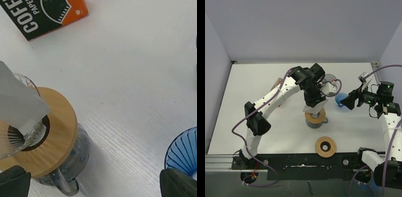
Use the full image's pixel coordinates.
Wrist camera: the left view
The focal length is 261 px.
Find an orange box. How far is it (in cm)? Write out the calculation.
Location: (37, 1)
Edge pixels: (5, 11), (87, 11)
Apparent size = 87 - 5 = 82 px
Real size ~ 14.9 cm
Depth = focal length * real size / apparent size = 261 * 14.9 / 82 = 47.4 cm
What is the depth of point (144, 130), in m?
0.40
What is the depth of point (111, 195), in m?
0.38
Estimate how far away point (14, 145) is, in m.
0.32
